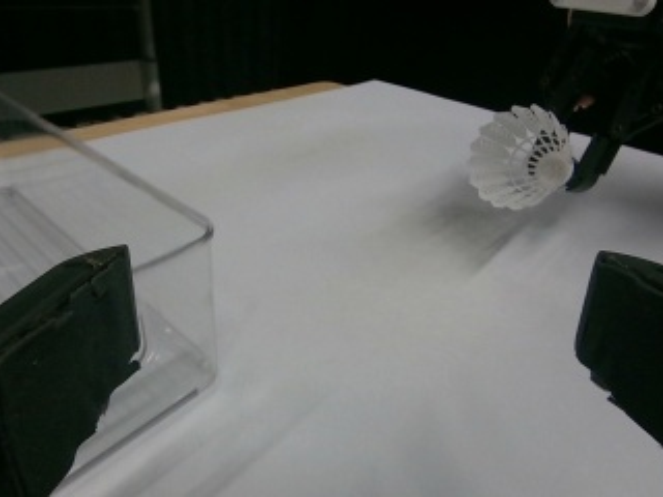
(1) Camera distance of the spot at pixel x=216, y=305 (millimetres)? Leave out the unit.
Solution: 243
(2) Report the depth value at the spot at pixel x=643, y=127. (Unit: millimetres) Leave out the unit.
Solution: 290
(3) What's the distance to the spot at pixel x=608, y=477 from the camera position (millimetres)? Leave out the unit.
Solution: 182
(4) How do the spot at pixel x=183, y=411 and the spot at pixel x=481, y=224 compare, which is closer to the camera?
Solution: spot at pixel x=183, y=411
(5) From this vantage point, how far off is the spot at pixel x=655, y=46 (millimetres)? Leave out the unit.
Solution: 274
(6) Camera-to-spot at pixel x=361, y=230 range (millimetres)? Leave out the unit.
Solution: 324
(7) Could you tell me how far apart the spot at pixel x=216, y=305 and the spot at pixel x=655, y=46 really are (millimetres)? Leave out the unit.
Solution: 300
